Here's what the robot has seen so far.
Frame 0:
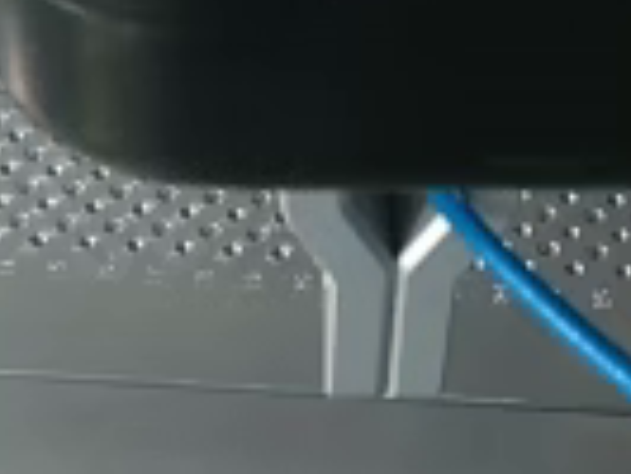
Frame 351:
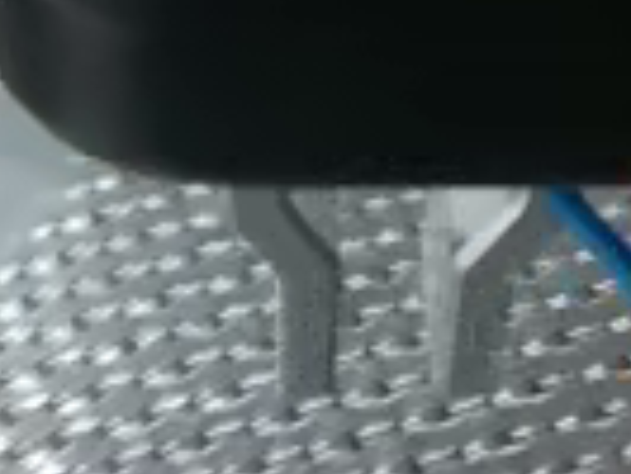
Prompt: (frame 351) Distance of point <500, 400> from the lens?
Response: approximately 42.3 centimeters

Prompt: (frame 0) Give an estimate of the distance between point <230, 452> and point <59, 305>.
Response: approximately 9.7 centimeters

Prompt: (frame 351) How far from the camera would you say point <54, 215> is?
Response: approximately 48.9 centimeters

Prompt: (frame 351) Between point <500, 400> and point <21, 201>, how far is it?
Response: approximately 18.2 centimeters

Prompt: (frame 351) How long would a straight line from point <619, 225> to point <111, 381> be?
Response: approximately 16.7 centimeters

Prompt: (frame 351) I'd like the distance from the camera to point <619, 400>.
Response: approximately 41.8 centimeters

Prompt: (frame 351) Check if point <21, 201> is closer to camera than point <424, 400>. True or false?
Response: false

